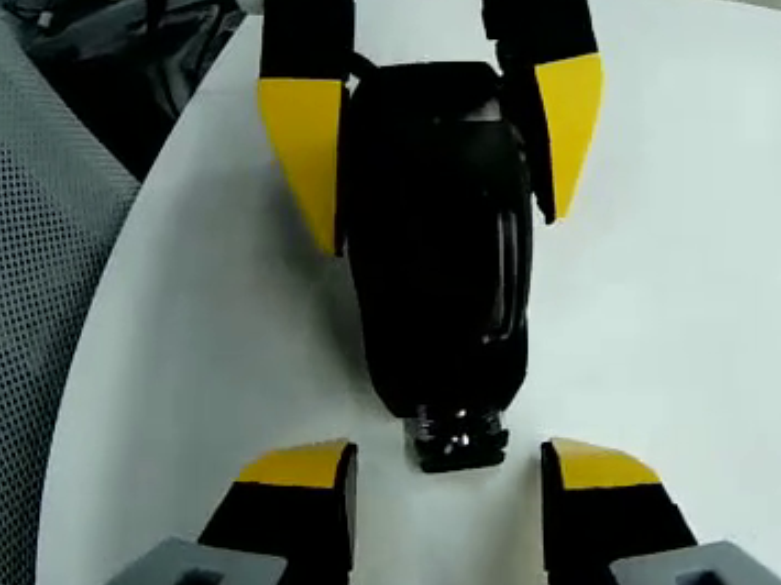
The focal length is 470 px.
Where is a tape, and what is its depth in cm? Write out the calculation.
Pixel: (434, 282)
Endpoints: (351, 271), (531, 262)
Apparent span = sqrt((531 - 351)**2 + (271 - 262)**2) = 180 px
True span ~ 4.2 cm
Depth = focal length * true span / apparent span = 470 * 4.2 / 180 = 11.0 cm
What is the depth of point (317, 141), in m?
0.107
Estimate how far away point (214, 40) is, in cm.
127.2
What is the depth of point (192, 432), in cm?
13.1
